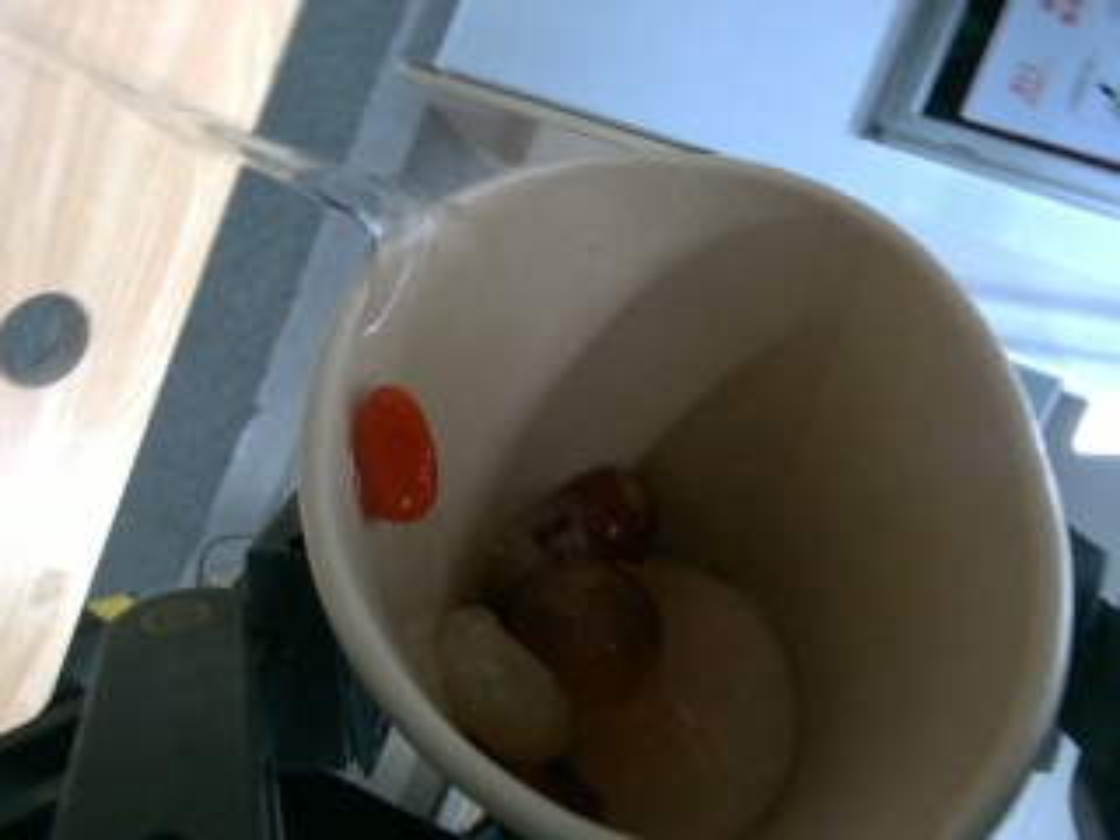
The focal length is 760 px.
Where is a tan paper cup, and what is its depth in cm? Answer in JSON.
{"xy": [663, 313], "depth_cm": 11.8}
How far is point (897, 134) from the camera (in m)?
1.299
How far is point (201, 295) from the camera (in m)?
1.275
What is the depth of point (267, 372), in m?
1.517
